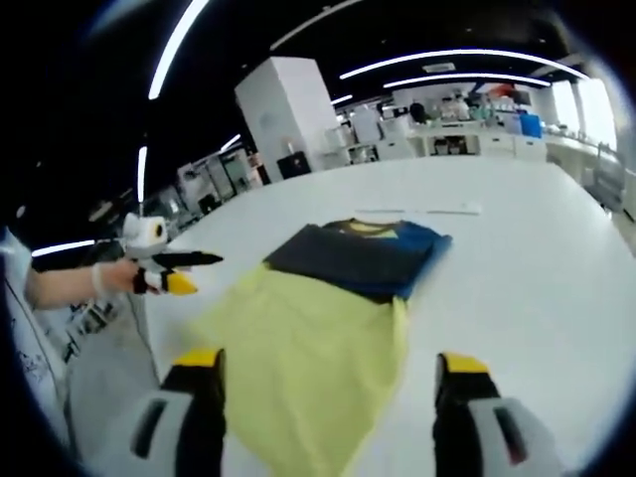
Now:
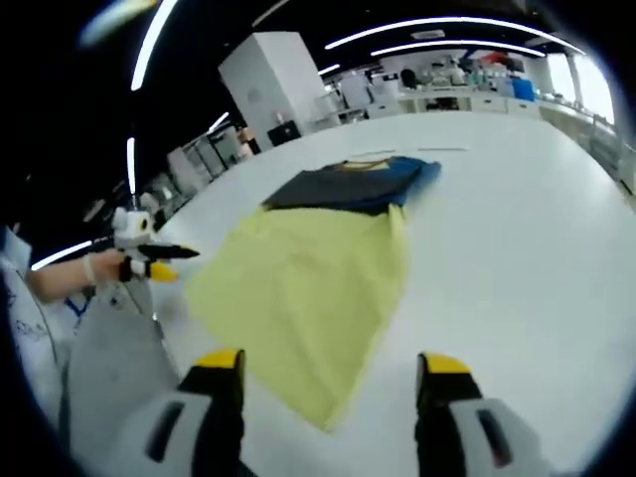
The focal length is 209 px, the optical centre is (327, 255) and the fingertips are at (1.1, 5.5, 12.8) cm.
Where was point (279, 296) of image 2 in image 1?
[276, 378]
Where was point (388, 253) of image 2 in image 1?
[386, 358]
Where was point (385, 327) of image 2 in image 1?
[374, 431]
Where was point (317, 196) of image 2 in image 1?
[320, 265]
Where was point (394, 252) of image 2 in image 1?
[393, 357]
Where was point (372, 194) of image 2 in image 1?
[377, 277]
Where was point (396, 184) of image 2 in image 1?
[402, 267]
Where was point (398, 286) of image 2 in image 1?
[392, 393]
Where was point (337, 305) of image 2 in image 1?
[332, 403]
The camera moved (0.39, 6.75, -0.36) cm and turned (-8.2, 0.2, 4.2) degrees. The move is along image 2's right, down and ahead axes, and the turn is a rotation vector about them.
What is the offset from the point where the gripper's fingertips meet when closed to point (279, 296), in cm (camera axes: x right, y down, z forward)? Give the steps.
In image 1: (276, 378)
Lens distortion: too large to triangulate
Depth by eye ≈ 21.4 cm
Right of the camera ≈ -5.1 cm
Down from the camera ≈ 4.4 cm
From the fingertips = (right, down, depth) - fingertips = (-5.1, 4.4, 21.4) - (1.1, 5.5, 12.8) = (-6.2, -1.1, 8.6) cm
Between the fingers? no
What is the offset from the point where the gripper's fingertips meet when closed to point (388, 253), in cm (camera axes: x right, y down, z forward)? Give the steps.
In image 1: (386, 358)
Lens distortion: too large to triangulate
Depth by eye ≈ 19.4 cm
Right of the camera ≈ 5.8 cm
Down from the camera ≈ -0.1 cm
From the fingertips = (right, down, depth) - fingertips = (5.8, -0.1, 19.4) - (1.1, 5.5, 12.8) = (4.7, -5.6, 6.6) cm
Between the fingers? no
